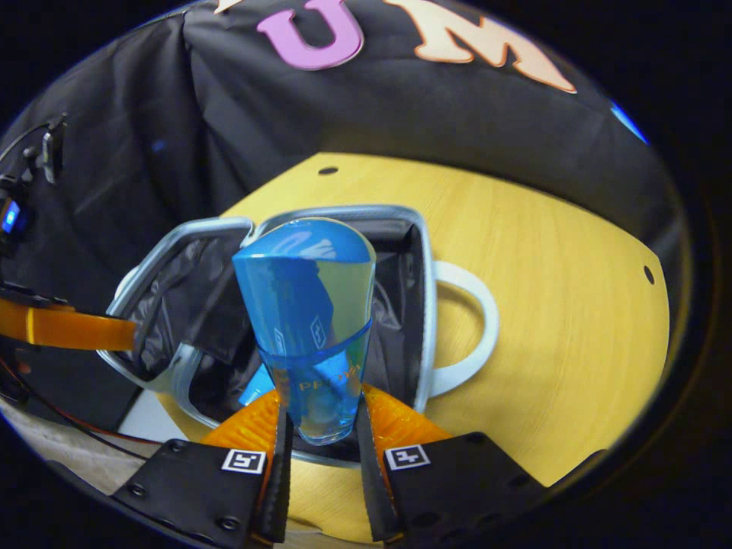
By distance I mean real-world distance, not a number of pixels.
point (404, 189)–point (450, 171) distance: 0.16 m
d(point (293, 385), the blue bottle at (306, 320)): 0.04 m
the blue bottle at (306, 320) vs point (404, 189) farther: point (404, 189)
distance camera to point (293, 385): 0.08 m
